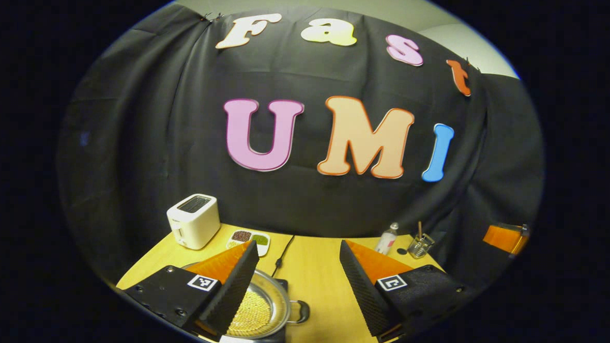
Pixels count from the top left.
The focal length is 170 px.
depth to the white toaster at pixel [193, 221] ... 0.421 m
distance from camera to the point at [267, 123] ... 0.566 m
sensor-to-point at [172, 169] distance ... 0.601 m
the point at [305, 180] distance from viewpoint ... 0.603 m
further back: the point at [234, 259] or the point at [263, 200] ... the point at [263, 200]
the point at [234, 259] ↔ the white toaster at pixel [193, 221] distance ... 0.456 m
